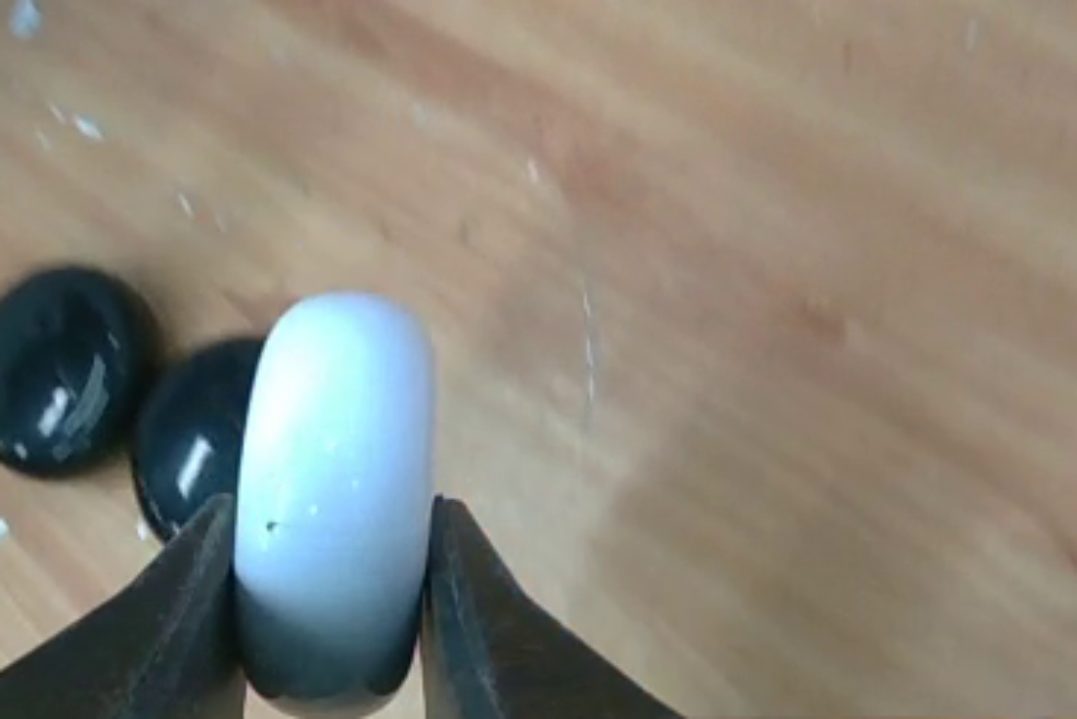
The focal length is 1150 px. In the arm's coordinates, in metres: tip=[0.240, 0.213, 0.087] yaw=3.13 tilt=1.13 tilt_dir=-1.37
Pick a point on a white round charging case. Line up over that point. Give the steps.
White round charging case: at (333, 476)
Where the gripper would land: (512, 562)
Offset right in the picture: about 0.016 m, ignoring height (the point only appears left of the landing spot because of the viewpoint)
Offset up in the picture: about 0.002 m
Picture right, in the arm's axes = (cos(yaw), sin(yaw)) = (cos(3.13), sin(3.13)) = (-1.000, 0.012)
Picture up, in the arm's axes = (-sin(yaw), cos(yaw)) = (-0.012, -1.000)
Move = offset right * picture right + offset up * picture up = 0.016 * (-1.000, 0.012) + 0.002 * (-0.012, -1.000) = (-0.016, -0.002) m
Target = tip + move = (0.240, 0.213) + (-0.016, -0.002) = (0.224, 0.211) m
Distance to move = sqrt((-0.016)^2 + (-0.002)^2) = 0.016 m
Already lined up (within 0.02 m)? 0.016 < 0.02, so yes
